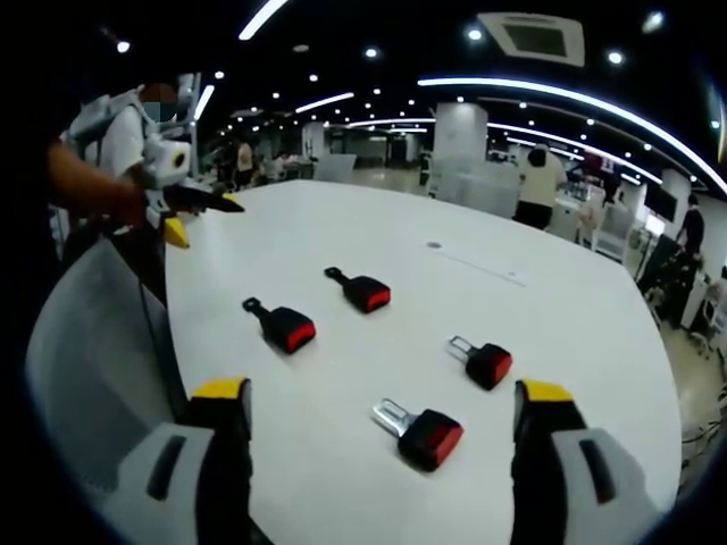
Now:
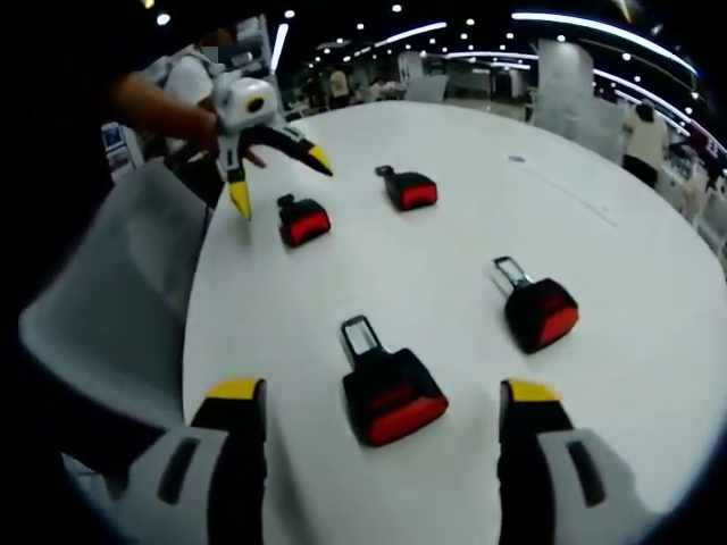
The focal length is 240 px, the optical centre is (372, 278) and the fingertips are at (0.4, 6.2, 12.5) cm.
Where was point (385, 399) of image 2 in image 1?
[433, 439]
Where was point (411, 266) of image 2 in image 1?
[391, 356]
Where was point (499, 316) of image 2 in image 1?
[462, 374]
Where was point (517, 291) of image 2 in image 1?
[470, 357]
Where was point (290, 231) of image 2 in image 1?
[286, 340]
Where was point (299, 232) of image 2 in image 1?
[294, 340]
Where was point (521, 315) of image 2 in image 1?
[479, 369]
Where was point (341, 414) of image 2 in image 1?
[399, 463]
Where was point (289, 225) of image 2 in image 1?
[282, 334]
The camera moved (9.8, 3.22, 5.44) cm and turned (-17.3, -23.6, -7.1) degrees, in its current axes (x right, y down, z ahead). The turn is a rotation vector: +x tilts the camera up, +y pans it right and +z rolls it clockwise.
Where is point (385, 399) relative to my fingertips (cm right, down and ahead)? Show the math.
In image 1: (433, 439)
Lens distortion: significant, but it mostly cancels in the depth
Corrected for the turn = (433, 439) rotated by (17.3, 23.6, 7.1) degrees = (519, 380)
Shift in x = 519 − 385 = 134 px
Pixels from centre = 519 − 372 = 147 px
Depth = (focal length × move right − pixels from centre × move ahead) ÷ shift = (240 × 9.8 − 147 × 5.44) ÷ 134 = (2352 − 799.68) ÷ 134 = 1552.32 ÷ 134 = 11.6 cm
Right of the camera ≈ 0.7 cm
Down from the camera ≈ 6.5 cm
Offset = (right, down, depth) − fingertips = (0.7, 6.5, 11.6) − (0.4, 6.2, 12.5) = (0.3, 0.3, -0.9) cm
If I closed now, would that point be between the fingertips? yes
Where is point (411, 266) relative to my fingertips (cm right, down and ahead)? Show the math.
In image 1: (391, 356)
Lens distortion: small
Corrected for the turn = (391, 356) rotated by (17.3, 23.6, 7.1) degrees = (490, 293)
Shift in x = 490 − 411 = 79 px
Pixels from centre = 490 − 372 = 118 px
Depth = (focal length × move right − pixels from centre × move ahead) ÷ shift = (240 × 9.8 − 118 × 5.44) ÷ 79 = (2352 − 641.92) ÷ 79 = 1710.08 ÷ 79 = 21.6 cm
Right of the camera = (x − centre x) × depth ÷ focal length = (411 − 372) × 21.6 ÷ 240 = 3.5 cm
Down from the camera = (y − centre y) × depth ÷ focal length = (266 − 278) × 21.6 ÷ 240 = -1.1 cm
Offset = (right, down, depth) − fingertips = (3.5, -1.1, 21.6) − (0.4, 6.2, 12.5) = (3.1, -7.3, 9.1) cm
If I closed now, would that point be between the fingertips? no
